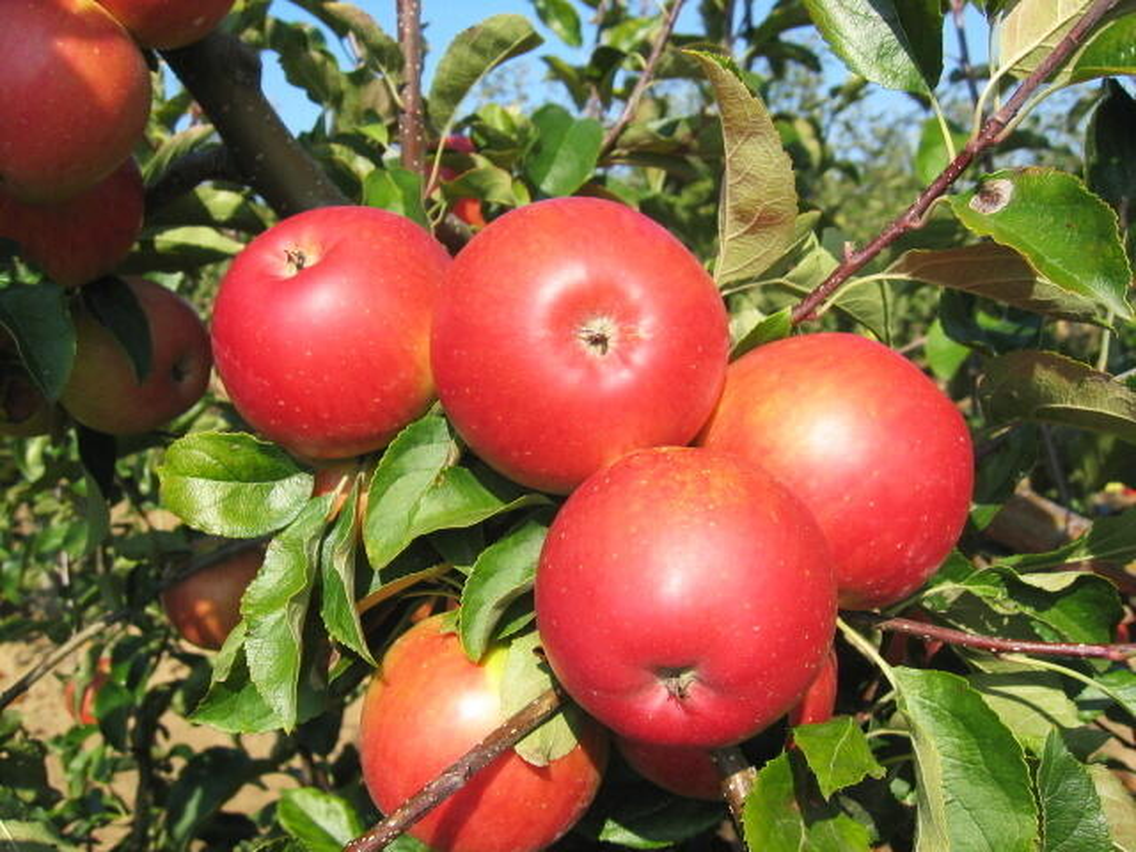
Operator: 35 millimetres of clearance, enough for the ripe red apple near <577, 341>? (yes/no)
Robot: no
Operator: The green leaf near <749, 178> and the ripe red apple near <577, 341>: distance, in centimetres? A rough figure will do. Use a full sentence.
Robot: From the green leaf near <749, 178> to the ripe red apple near <577, 341> it is 8 centimetres.
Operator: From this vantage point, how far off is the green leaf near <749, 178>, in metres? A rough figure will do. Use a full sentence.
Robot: The green leaf near <749, 178> has a depth from the camera of 0.41 metres.
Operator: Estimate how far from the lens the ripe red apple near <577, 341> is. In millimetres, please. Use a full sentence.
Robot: The distance between the lens and the ripe red apple near <577, 341> is 365 millimetres.
